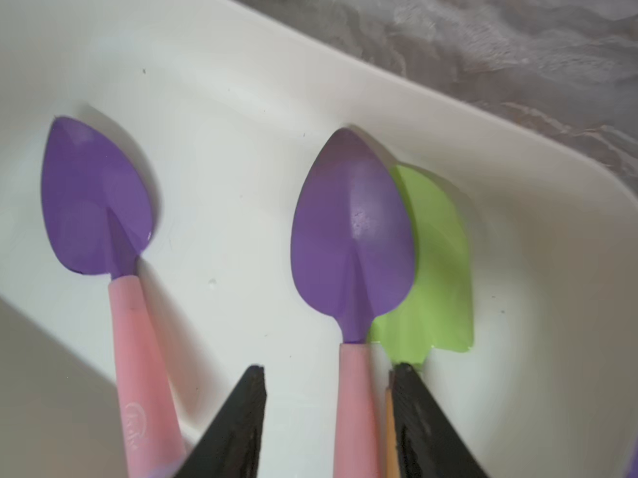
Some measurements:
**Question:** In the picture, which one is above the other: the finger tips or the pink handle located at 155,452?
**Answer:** The finger tips.

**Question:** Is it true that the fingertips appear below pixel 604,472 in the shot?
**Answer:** No.

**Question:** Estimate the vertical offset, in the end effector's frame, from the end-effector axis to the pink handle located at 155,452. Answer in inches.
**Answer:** 3.8 in down.

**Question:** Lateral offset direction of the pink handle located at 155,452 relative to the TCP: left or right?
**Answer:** Left.

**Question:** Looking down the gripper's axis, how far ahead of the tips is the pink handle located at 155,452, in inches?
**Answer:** 1.3 in.

